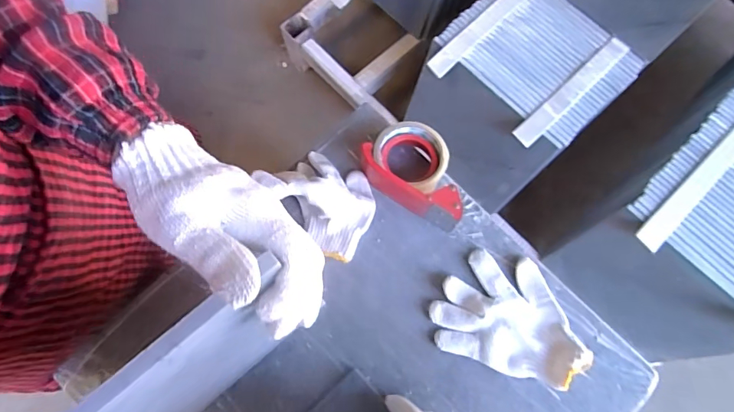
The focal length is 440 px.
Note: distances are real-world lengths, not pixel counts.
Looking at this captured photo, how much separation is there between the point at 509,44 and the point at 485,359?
1.879ft

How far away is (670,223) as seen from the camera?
0.71 metres

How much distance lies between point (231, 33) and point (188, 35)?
0.429 feet

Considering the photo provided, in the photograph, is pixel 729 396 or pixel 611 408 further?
pixel 729 396

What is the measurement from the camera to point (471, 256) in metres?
0.54

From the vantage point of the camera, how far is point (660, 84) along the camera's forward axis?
52.31 inches

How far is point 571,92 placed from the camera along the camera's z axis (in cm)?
77.3

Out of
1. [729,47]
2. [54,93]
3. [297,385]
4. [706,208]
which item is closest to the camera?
[54,93]

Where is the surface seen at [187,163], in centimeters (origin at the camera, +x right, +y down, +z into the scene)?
(-10.6, -2.5, 25.8)

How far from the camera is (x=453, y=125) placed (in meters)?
0.91

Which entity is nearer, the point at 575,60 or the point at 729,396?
the point at 575,60

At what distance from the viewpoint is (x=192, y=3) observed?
138.4 cm

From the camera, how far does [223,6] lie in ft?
4.51

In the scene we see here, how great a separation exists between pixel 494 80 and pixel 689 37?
93.3 centimetres

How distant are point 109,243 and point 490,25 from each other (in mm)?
712

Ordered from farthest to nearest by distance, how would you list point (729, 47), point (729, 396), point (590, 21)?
point (729, 47)
point (729, 396)
point (590, 21)

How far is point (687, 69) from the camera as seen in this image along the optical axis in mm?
1318

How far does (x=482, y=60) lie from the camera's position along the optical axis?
2.598 ft

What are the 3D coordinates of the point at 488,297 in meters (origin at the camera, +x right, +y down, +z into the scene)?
(0.145, 0.109, 0.524)

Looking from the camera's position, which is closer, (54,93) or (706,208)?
(54,93)

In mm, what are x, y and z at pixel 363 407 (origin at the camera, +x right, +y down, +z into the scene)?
(-4, 222, 486)

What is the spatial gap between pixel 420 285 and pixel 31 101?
414 millimetres

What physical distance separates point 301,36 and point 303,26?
3.8cm
